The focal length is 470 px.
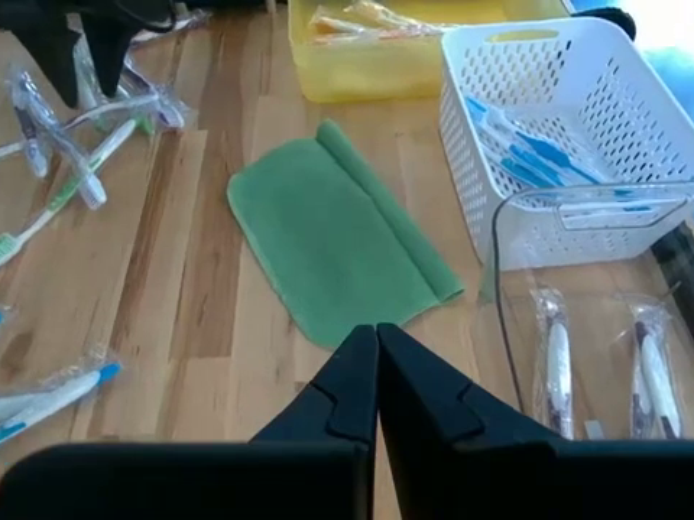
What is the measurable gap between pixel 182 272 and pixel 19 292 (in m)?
0.123

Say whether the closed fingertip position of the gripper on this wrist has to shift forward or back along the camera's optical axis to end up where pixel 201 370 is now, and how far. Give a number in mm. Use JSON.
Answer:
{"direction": "forward", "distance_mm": 203}

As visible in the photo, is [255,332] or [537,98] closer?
[255,332]

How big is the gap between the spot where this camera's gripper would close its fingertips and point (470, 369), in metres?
0.221

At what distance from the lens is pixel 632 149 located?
1.195 ft

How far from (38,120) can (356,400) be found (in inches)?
18.50

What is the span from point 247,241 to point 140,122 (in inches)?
6.91

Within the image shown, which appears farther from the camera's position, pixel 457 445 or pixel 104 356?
pixel 104 356

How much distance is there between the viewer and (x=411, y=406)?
0.239 feet

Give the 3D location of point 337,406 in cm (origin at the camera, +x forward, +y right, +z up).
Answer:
(6.6, -0.1, -2.1)

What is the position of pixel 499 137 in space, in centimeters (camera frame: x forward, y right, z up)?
(40.1, 13.0, 10.4)

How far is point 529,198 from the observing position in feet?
0.853

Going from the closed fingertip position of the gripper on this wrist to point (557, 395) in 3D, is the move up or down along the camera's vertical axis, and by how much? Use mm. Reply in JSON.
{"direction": "down", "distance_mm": 65}

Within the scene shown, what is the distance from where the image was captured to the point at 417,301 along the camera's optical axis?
333 millimetres

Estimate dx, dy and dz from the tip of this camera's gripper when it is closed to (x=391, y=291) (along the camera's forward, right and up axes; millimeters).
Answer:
(227, 23, -4)

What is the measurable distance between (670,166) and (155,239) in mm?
384

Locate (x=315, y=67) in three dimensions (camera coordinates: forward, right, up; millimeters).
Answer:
(425, -29, 176)

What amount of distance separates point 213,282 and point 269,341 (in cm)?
6.7

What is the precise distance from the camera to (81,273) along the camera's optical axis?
0.354 m

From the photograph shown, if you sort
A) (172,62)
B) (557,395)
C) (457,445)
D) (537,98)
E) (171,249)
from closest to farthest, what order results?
1. (457,445)
2. (557,395)
3. (171,249)
4. (537,98)
5. (172,62)

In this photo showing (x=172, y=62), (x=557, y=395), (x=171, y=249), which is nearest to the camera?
(x=557, y=395)

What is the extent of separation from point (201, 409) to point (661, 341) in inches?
11.68

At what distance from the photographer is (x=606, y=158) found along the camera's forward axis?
39.4cm

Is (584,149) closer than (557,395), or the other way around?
(557,395)

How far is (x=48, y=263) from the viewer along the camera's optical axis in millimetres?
359

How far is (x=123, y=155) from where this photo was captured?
42.1cm

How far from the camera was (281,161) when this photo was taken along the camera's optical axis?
406 millimetres
